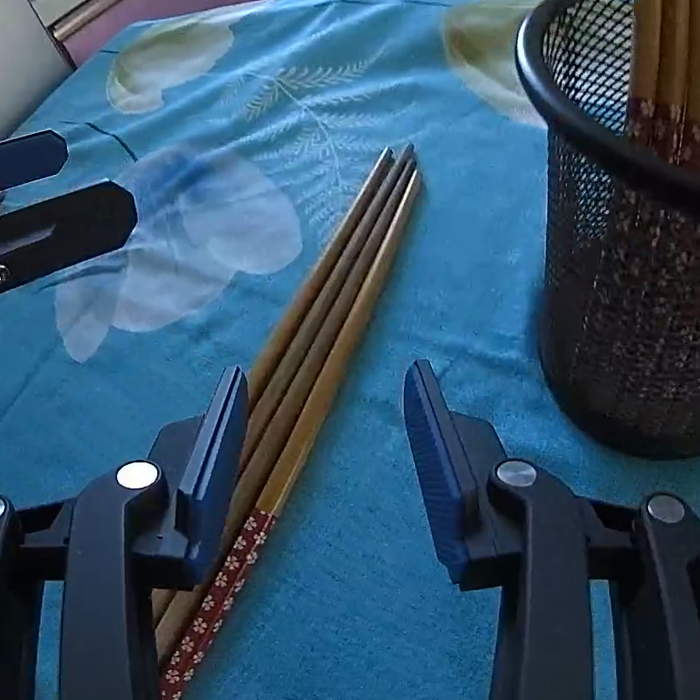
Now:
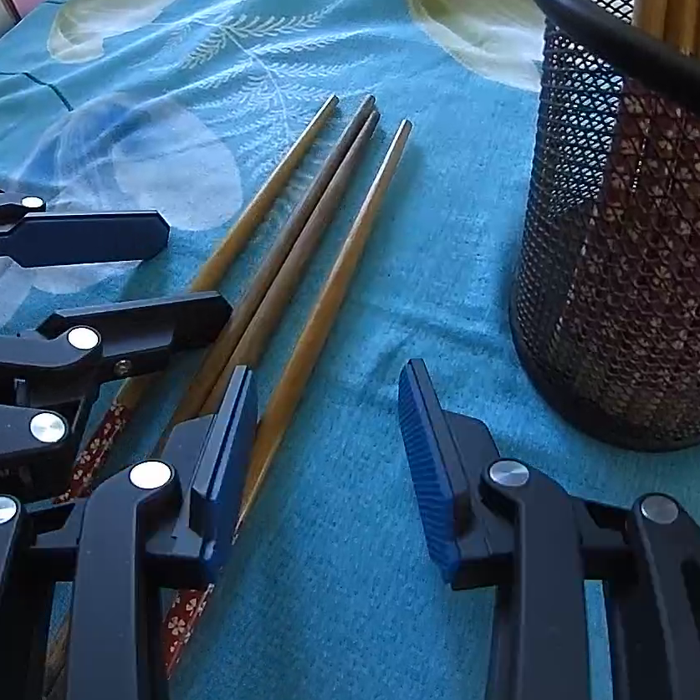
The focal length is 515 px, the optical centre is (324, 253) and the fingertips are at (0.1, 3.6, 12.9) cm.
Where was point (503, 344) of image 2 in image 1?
[533, 368]
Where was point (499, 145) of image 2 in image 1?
[530, 188]
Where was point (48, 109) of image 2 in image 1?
[113, 159]
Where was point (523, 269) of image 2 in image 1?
[546, 301]
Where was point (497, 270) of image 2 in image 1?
[529, 303]
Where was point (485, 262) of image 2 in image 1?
[519, 295]
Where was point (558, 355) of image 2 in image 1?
[576, 374]
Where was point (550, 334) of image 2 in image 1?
[570, 357]
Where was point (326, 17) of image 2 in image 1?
[370, 67]
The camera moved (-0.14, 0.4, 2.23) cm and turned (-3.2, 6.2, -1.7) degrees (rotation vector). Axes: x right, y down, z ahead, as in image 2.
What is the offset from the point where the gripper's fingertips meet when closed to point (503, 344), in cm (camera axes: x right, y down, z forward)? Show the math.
In image 1: (533, 368)
Lens distortion: too large to triangulate
Estimated depth: about 12.9 cm
Right of the camera: about 4.8 cm
Down from the camera: about 2.4 cm
From the fingertips = (right, down, depth) - fingertips = (4.8, 2.4, 12.9) - (0.1, 3.6, 12.9) = (4.7, -1.2, 0.0) cm
Is that point where the fingertips would close? maybe
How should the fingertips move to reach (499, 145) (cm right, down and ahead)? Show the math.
In image 1: (530, 188)
Lens distortion: too large to triangulate
Estimated depth: about 17.5 cm
Right of the camera: about 6.3 cm
Down from the camera: about -3.9 cm
From the fingertips = (right, down, depth) - fingertips = (6.3, -3.9, 17.5) - (0.1, 3.6, 12.9) = (6.2, -7.5, 4.6) cm
Is that point where the fingertips would close? no
